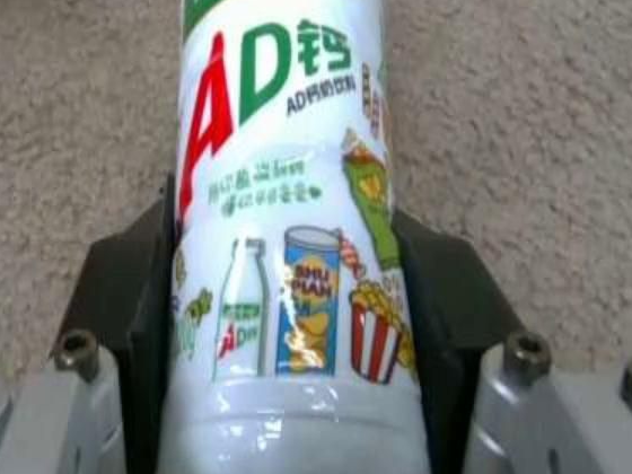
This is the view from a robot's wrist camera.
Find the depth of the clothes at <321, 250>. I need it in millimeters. This photo doesn't show any clothes.
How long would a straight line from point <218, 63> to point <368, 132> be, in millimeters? The Euclidean distance from point <218, 63> to point <368, 132> measures 31 millimetres.
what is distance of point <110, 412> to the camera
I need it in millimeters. The z-distance from the camera to point <110, 412> is 78 millimetres.
